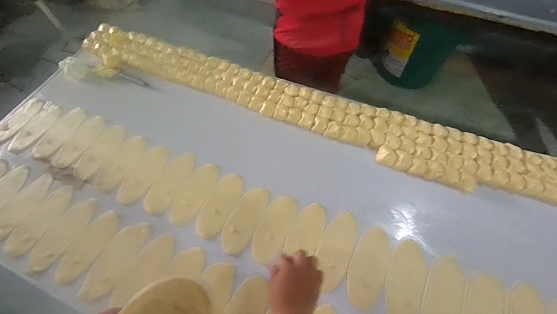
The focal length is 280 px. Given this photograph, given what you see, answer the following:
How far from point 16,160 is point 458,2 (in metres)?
1.66

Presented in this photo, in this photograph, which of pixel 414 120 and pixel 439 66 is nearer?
pixel 414 120

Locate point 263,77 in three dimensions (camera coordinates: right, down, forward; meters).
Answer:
(-0.049, -0.258, 0.905)

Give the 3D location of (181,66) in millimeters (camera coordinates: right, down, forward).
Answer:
(-322, -299, 920)

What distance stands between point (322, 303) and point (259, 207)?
0.26 meters

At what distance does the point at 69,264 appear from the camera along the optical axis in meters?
0.65

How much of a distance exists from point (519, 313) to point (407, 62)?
1571mm

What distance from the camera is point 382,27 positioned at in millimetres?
1700

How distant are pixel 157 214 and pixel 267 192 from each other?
0.939 ft

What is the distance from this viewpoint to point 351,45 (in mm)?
1076

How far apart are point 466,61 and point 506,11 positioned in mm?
702

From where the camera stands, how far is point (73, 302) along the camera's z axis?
61.0 centimetres

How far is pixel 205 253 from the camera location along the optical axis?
0.66 metres

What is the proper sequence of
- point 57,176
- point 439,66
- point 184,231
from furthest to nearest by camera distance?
point 439,66 > point 57,176 > point 184,231

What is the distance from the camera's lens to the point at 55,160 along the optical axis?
31.37 inches

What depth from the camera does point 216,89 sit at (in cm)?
88.2

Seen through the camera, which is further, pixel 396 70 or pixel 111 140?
pixel 396 70

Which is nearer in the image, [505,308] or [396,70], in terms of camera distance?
[505,308]

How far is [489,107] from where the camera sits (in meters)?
1.74

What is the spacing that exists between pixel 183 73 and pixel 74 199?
48.0 cm

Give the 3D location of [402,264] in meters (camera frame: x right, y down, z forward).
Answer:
(0.285, 0.245, 0.635)

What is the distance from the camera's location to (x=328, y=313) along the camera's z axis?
59.4cm

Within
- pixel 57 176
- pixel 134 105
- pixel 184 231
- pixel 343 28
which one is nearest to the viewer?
pixel 184 231
